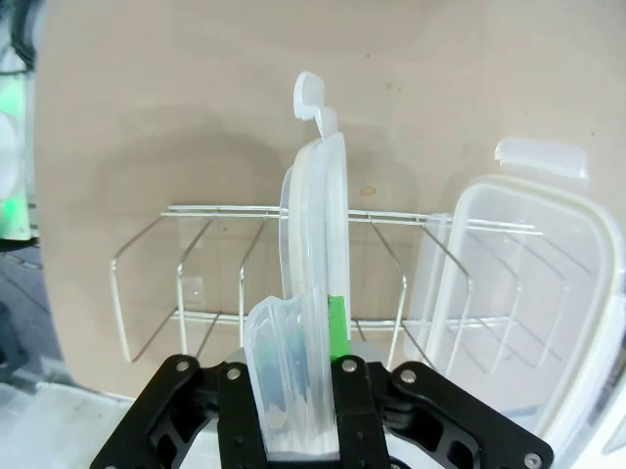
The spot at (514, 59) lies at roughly 0.228 m from the camera.
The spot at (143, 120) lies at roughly 0.234 m from the camera.
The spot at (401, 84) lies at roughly 0.234 m from the camera.
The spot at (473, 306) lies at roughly 0.290 m from the camera.
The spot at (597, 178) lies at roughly 0.259 m from the camera.
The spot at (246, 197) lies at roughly 0.255 m from the camera.
